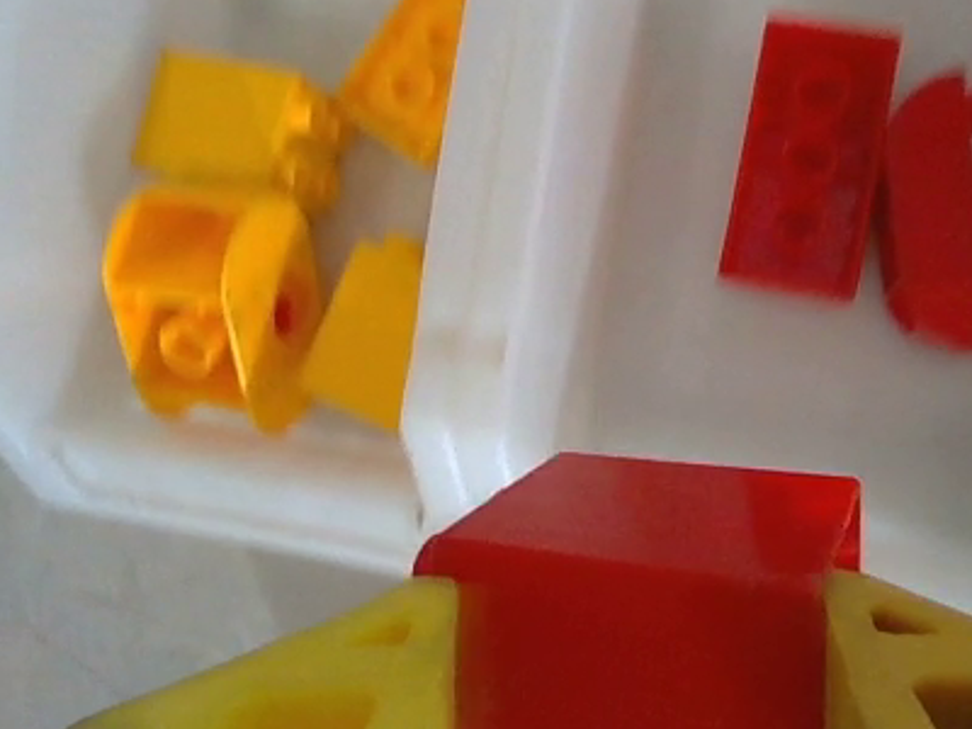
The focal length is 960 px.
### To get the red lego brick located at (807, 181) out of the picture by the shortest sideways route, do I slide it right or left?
right

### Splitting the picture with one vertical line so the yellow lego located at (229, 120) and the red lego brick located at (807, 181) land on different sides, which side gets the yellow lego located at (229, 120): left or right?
left

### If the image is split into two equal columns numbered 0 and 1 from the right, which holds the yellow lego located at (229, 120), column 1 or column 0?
column 1

